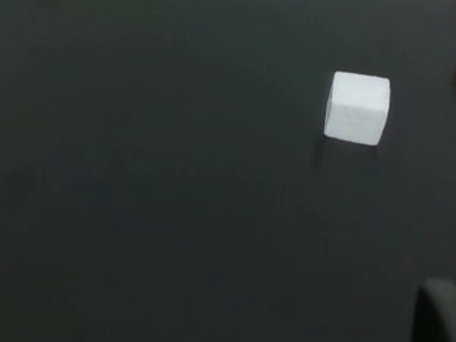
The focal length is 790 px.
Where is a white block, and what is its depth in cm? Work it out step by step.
Position in the image: (358, 109)
Edge pixels: (352, 142), (363, 74)
Apparent span = sqrt((363 - 352)^2 + (142 - 74)^2) = 69 px
Actual span ≈ 4.3 cm
Distance = focal length * actual span / apparent span = 790 * 4.3 / 69 = 49.2 cm
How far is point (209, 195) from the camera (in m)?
0.427
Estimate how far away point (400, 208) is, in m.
0.432
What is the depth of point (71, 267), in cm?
38.0
